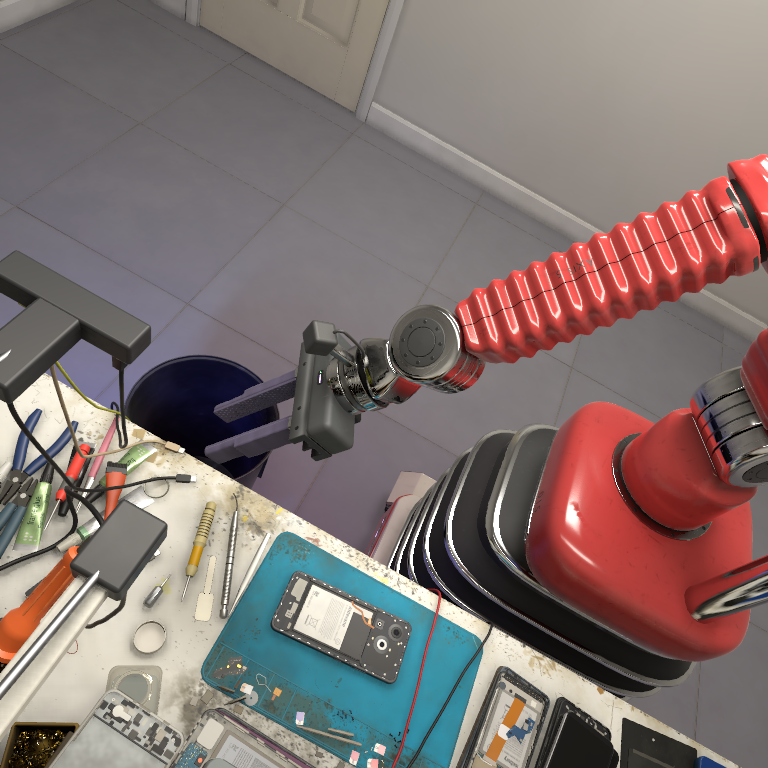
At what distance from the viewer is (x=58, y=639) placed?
1.122 feet

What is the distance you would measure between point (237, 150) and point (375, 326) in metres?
0.911

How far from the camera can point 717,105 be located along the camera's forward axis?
7.065ft

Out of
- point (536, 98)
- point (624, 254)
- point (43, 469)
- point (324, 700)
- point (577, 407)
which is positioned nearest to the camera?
point (624, 254)

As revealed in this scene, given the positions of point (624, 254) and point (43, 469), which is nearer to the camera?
point (624, 254)

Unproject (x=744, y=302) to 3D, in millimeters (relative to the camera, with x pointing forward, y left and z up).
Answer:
(2612, -1519, 343)

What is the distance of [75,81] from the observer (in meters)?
2.277

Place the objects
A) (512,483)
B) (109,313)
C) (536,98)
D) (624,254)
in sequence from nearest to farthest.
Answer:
(109,313) → (624,254) → (512,483) → (536,98)

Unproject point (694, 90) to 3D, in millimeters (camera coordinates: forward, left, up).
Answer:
(2149, -1076, 1017)

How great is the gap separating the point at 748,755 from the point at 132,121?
2772 millimetres

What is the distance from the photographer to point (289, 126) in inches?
99.53

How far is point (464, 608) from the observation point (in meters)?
1.094

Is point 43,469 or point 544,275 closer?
point 544,275

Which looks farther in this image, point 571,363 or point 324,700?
point 571,363

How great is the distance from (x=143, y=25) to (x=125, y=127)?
0.694 metres

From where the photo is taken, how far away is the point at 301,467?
1.704m

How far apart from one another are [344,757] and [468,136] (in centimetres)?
242.0

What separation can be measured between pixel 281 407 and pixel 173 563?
3.495 ft

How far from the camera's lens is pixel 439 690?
0.748 metres

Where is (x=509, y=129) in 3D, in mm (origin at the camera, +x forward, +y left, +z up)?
(2495, -505, 1024)

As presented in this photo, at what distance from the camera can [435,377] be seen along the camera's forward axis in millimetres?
553

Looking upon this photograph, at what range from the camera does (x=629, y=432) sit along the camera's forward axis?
98.2cm

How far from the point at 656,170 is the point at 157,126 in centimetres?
188.8
